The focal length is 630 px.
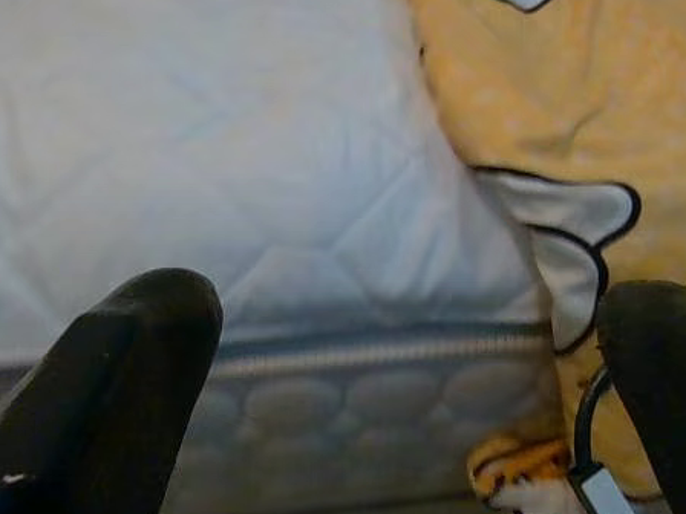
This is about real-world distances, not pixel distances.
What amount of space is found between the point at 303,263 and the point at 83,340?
0.29 m

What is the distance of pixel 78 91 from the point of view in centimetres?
41.1

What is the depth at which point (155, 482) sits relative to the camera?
0.08 m

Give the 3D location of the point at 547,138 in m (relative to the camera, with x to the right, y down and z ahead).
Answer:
(0.122, -0.070, 0.366)

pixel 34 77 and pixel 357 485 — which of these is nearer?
pixel 34 77

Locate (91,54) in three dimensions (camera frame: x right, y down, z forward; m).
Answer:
(-0.177, -0.143, 0.439)

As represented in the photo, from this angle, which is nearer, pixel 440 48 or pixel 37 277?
pixel 37 277

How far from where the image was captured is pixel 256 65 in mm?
438

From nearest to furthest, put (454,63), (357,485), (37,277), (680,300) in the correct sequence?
(680,300) < (37,277) < (454,63) < (357,485)

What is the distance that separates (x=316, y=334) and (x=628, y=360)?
300 millimetres

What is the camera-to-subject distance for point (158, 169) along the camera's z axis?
1.232 ft

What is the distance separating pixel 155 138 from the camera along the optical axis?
1.272 feet

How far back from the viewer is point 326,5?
0.49 metres

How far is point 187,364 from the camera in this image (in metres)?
0.09

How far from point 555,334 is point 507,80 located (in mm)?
162

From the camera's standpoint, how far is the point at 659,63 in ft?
1.39

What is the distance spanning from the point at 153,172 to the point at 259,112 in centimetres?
8.0

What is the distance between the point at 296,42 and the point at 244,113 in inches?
3.53

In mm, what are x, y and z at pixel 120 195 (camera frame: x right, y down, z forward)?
(-129, -36, 365)

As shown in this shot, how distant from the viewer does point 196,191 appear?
1.213 feet

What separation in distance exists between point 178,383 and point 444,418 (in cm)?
38.7

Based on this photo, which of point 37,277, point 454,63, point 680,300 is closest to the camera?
point 680,300
